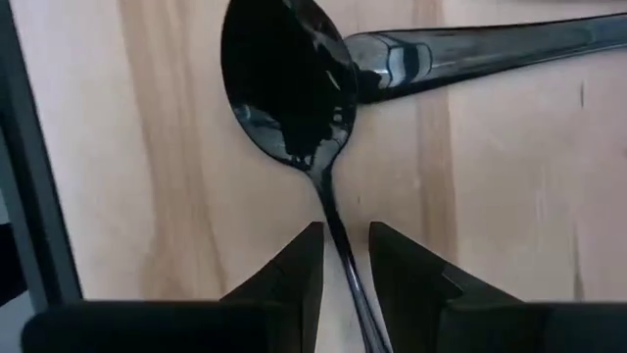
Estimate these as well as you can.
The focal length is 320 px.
(1) Move the jaws to point at the knife at x=470, y=49: how far each way? Use a full sentence.
Solution: The gripper is lined up with the knife at x=470, y=49 once it moves 1.5 inches right and 2.3 inches up.
(2) In the photo, does the dark spoon at x=289, y=88 appear to the left of the hand?
Solution: yes
(3) Distance from the jaw tips to the dark spoon at x=289, y=88 along the approach axis? Use a full sentence.
Solution: Looking down the gripper's axis, the fingertips are behind the dark spoon at x=289, y=88 by 0.3 inches.
(4) What vertical jog, in the gripper's frame, puts the fingertips in line with the dark spoon at x=289, y=88? Use a full sentence.
Solution: Measured in the wrist cam image, the dark spoon at x=289, y=88's vertical distance from the end effector's aim line is 1.9 inches up.
